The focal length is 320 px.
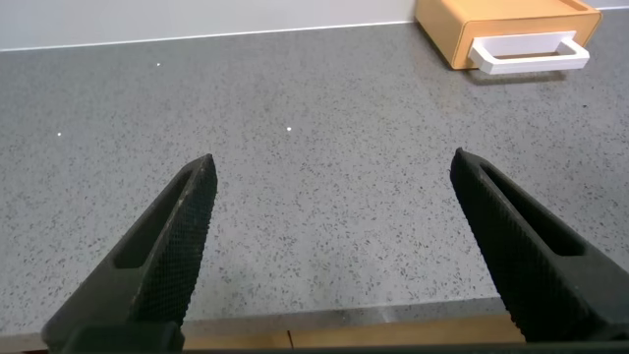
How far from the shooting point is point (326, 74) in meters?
0.509

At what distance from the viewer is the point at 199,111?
0.450m

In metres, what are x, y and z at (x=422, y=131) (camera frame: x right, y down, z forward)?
(0.144, -0.056, 0.400)

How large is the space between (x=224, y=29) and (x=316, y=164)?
0.419 metres

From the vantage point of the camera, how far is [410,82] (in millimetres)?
482

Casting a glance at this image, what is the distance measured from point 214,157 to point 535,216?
13.59 inches

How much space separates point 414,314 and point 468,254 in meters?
0.075

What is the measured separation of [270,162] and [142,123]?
0.672 ft

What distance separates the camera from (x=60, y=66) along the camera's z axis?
22.35 inches

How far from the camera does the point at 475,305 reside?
0.836 feet

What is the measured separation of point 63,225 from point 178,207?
318 mm

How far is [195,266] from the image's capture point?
0.096 m

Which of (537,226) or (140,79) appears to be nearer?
(537,226)

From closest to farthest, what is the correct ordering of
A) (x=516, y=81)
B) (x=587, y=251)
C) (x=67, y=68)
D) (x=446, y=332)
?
(x=587, y=251)
(x=446, y=332)
(x=516, y=81)
(x=67, y=68)

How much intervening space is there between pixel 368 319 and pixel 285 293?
70mm

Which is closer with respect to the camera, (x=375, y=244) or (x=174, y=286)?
(x=174, y=286)

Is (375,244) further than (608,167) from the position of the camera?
No

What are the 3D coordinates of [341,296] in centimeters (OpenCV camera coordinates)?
(2.7, 9.9, 25.9)

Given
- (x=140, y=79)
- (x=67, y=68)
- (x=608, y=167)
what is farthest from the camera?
(x=67, y=68)

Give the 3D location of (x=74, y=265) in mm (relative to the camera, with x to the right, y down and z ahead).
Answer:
(-215, 83, 288)

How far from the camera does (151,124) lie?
17.06 inches

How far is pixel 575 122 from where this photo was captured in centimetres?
40.0

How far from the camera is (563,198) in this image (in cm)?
31.9
